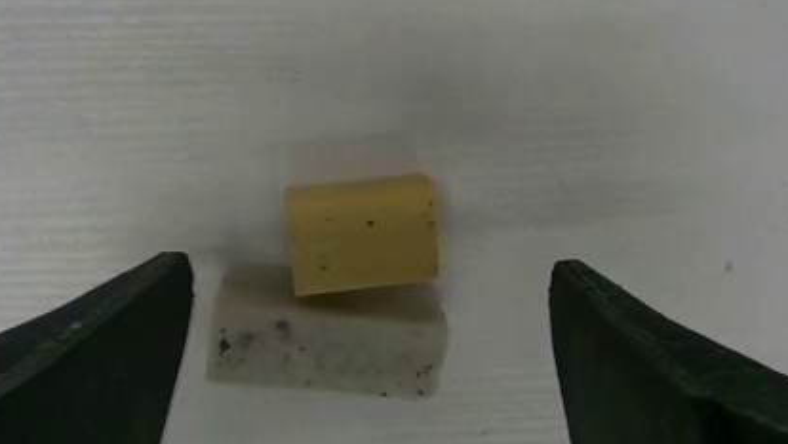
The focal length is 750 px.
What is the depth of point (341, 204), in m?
0.16
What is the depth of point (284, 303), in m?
0.17
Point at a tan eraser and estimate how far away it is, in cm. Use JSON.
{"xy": [374, 342], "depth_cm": 17.1}
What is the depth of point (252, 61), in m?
0.16
